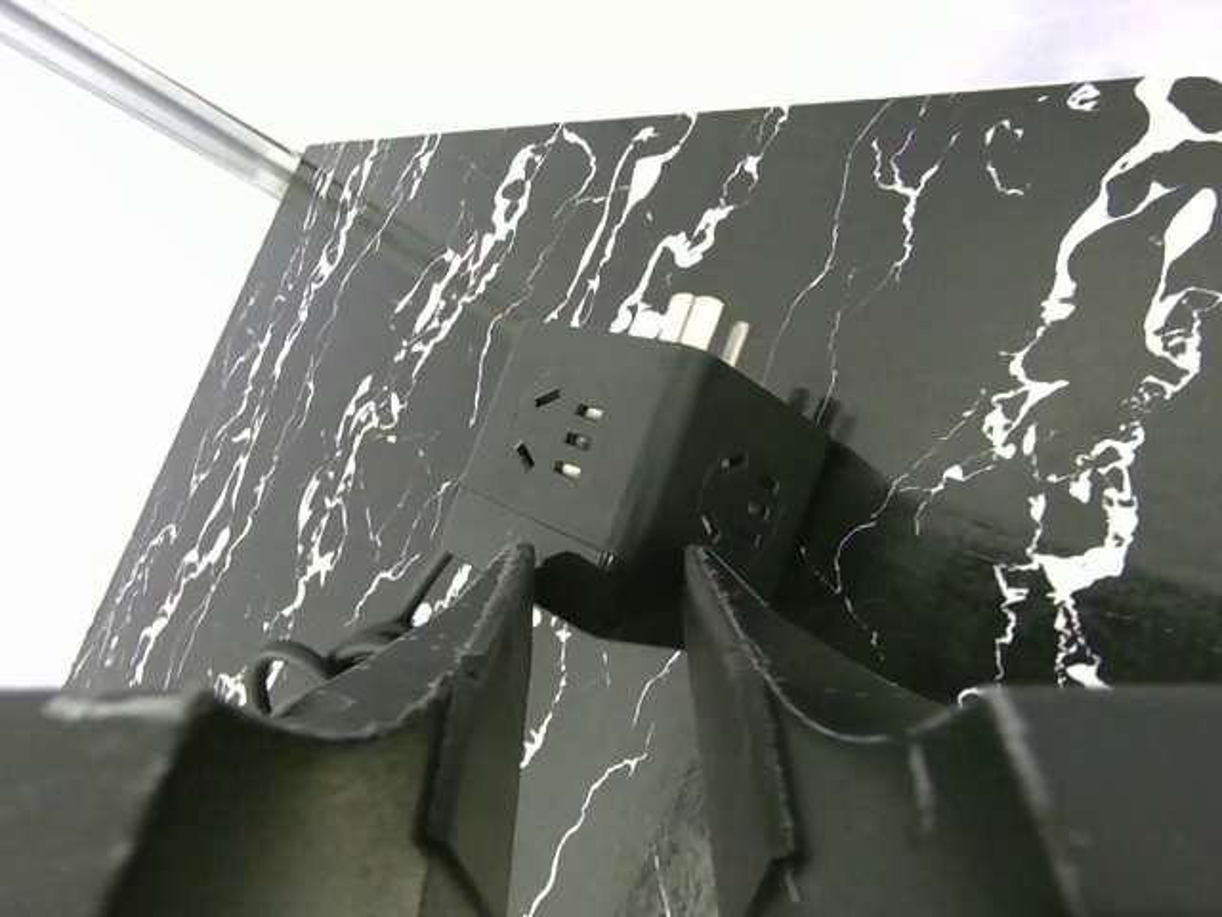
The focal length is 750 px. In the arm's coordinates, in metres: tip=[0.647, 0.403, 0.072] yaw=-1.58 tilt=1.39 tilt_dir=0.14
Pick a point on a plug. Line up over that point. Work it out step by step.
Plug: pixel (631, 449)
Going straight down, the gripper lands at: (609, 564)
Gap right in the image ~ 0.014 m
Gap up in the image ~ 0.016 m
Image right, in the arm's axes = (cos(yaw), sin(yaw)) = (cos(-1.58), sin(-1.58)) = (-0.009, -1.000)
Image up, in the arm's axes = (-sin(yaw), cos(yaw)) = (1.000, -0.009)
Move = gap right * image right + gap up * image up = 0.014 * (-0.009, -1.000) + 0.016 * (1.000, -0.009) = (0.016, -0.014) m
Target = tip + move = (0.647, 0.403) + (0.016, -0.014) = (0.663, 0.389) m
Distance to move = sqrt(0.016**2 + (-0.014)**2) = 0.021 m
Lined up to begin with (within 0.02 m)? 0.021 >= 0.02, so no
